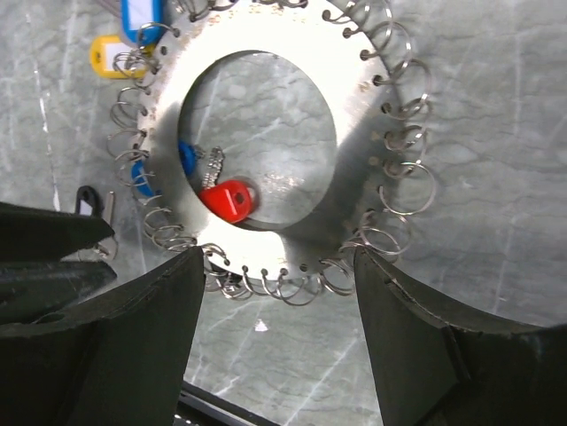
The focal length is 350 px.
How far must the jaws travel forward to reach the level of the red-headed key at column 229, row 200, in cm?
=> Roughly 4.0 centimeters.
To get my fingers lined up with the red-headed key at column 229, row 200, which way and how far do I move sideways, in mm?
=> Just about 27 millimeters left.
